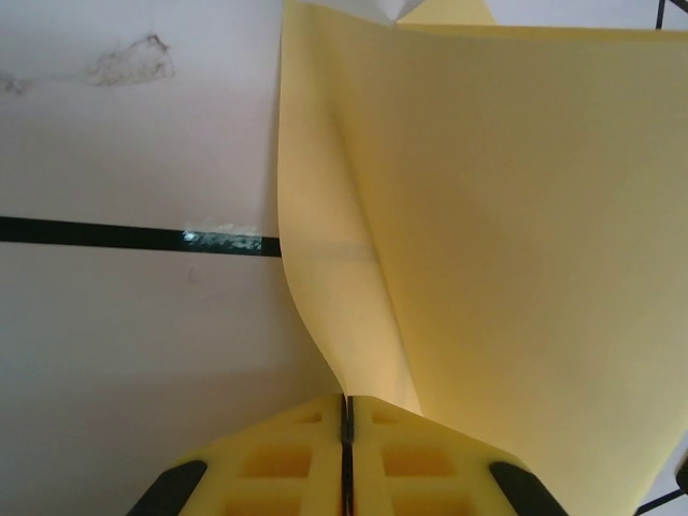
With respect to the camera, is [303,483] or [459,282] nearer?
[303,483]

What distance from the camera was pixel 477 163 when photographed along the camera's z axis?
3.78 inches

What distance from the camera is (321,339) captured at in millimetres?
97

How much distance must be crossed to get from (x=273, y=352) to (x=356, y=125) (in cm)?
5.3

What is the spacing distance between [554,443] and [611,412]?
0.017 meters

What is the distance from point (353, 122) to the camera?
9.5 cm

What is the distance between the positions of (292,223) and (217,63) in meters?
0.034

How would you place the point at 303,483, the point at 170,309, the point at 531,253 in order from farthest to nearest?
the point at 531,253 > the point at 170,309 > the point at 303,483

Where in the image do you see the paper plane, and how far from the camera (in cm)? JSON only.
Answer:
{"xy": [516, 269], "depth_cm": 10.2}

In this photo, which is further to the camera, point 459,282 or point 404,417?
point 459,282

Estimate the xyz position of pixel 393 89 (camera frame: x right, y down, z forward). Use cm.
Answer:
(1.2, -3.8, 9.4)

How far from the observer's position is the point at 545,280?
0.102 m

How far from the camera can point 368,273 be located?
0.104 m

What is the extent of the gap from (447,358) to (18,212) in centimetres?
9.7

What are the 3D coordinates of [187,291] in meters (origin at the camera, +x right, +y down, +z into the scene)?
(-0.029, 0.006, 0.081)

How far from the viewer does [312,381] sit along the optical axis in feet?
0.315

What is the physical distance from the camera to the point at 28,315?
69mm

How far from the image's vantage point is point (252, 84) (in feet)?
0.272
